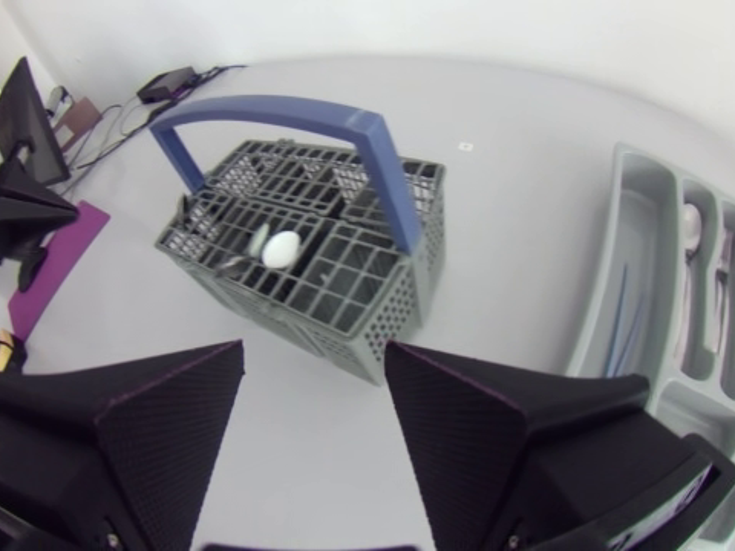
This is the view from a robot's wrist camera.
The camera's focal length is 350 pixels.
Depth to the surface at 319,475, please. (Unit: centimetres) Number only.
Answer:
25.5
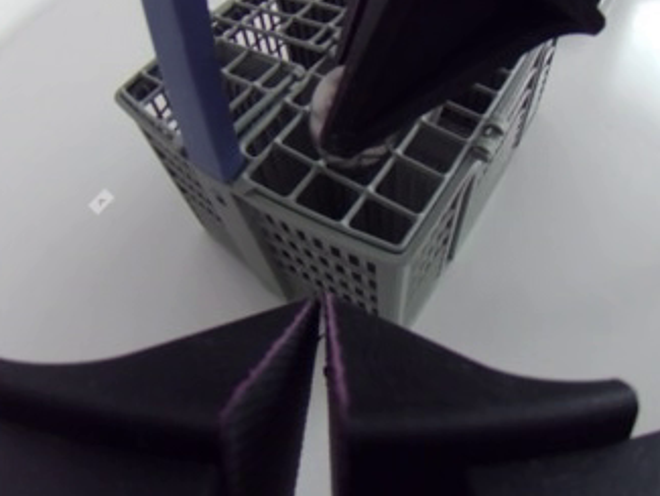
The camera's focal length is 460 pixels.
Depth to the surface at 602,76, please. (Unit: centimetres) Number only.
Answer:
31.5
